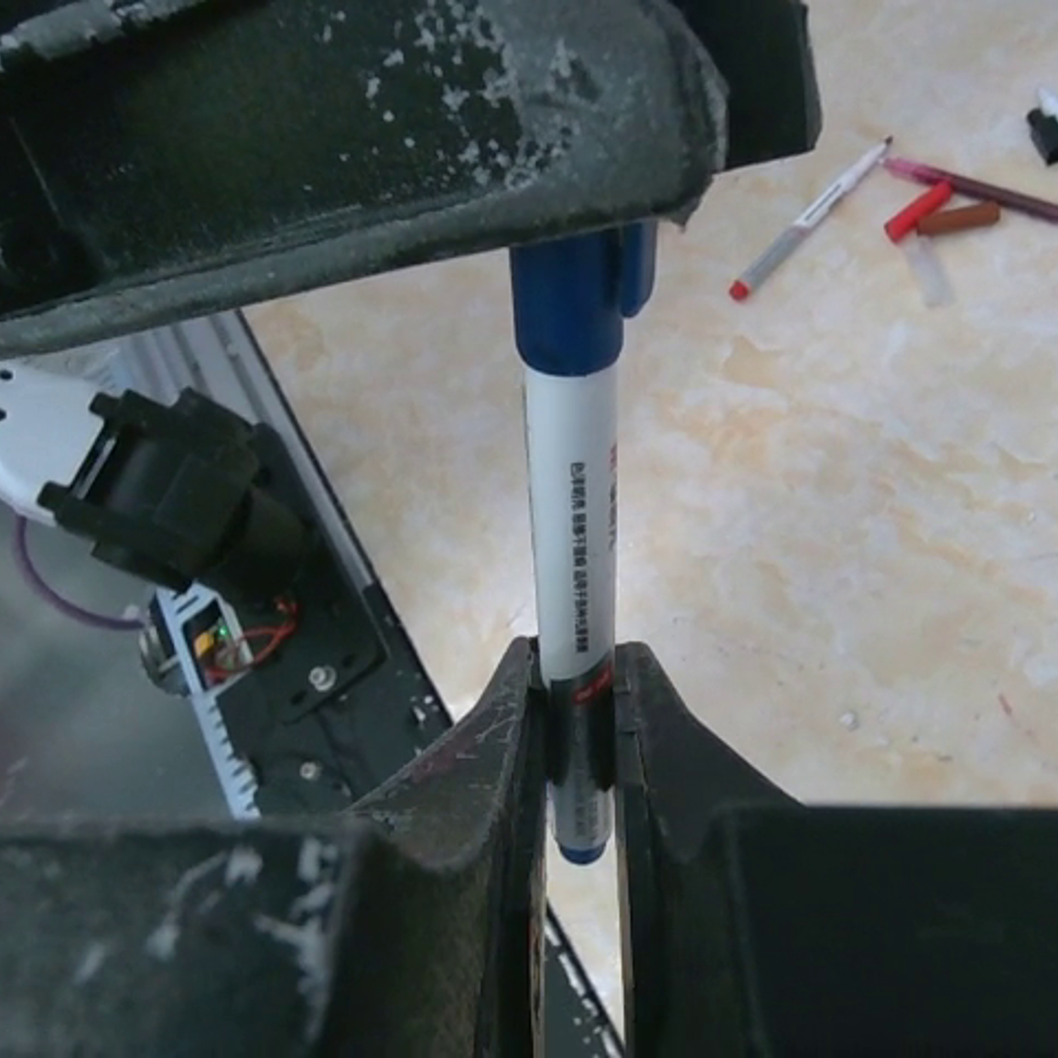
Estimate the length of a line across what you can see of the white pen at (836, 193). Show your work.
Actual span ≈ 13.5 cm
Edges: (733, 297), (892, 138)
Span in pixels = √((892 − 733)² + (297 − 138)²) = 225 px
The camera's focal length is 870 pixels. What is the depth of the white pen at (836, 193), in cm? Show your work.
Depth = focal length × actual span ÷ span in pixels = 870 × 13.5 ÷ 225 = 52.2 cm
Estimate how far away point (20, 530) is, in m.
0.592
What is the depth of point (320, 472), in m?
0.545
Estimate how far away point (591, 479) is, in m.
0.096
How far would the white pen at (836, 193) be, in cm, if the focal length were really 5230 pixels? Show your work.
Depth = focal length × actual span ÷ span in pixels = 5230 × 13.5 ÷ 225 = 313.8 cm
